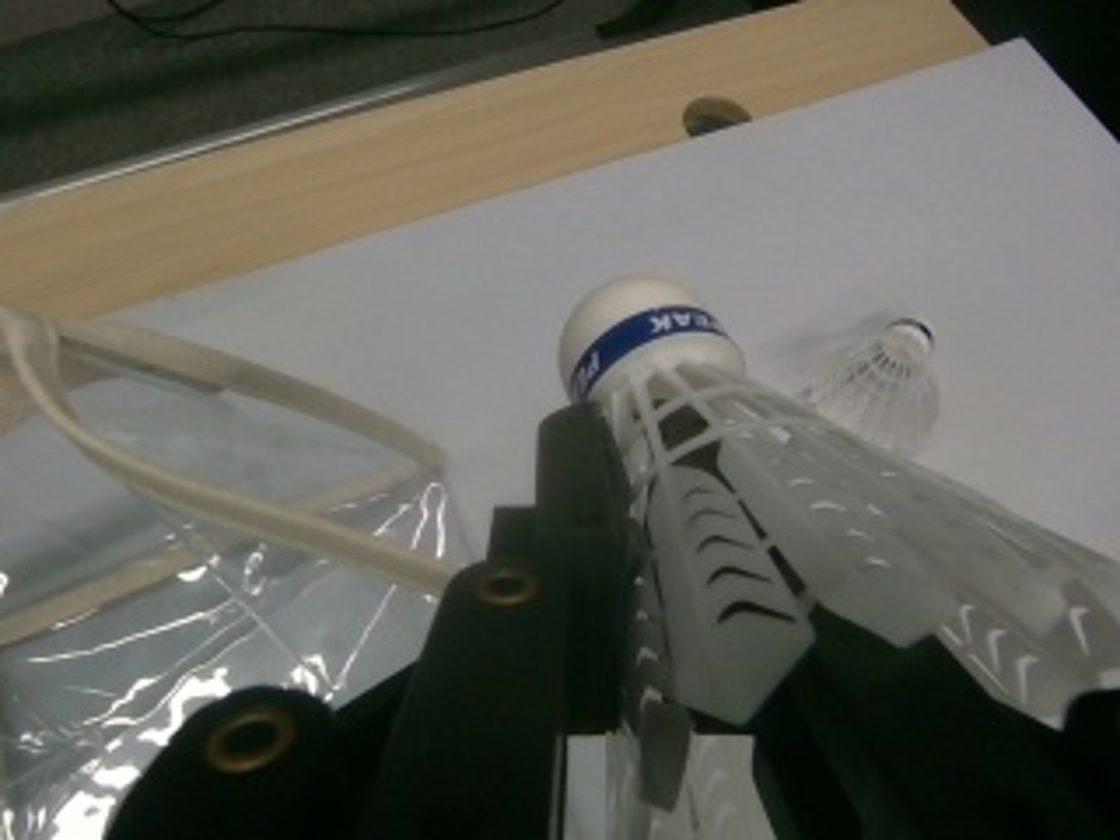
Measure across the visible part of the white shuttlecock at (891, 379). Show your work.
Actual size ≈ 6.0 cm
Opposite edges: (839, 353), (936, 402)
Apparent size = √((936 - 839)² + (402 - 353)²) = 109 px
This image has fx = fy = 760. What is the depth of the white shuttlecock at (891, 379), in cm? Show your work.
Distance from the camera = focal length × actual size / apparent size = 760 × 6.0 / 109 = 41.8 cm
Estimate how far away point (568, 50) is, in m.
1.390
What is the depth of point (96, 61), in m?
1.254
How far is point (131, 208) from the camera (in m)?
0.421
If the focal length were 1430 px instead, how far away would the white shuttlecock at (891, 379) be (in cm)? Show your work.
Distance from the camera = focal length × actual size / apparent size = 1430 × 6.0 / 109 = 78.7 cm
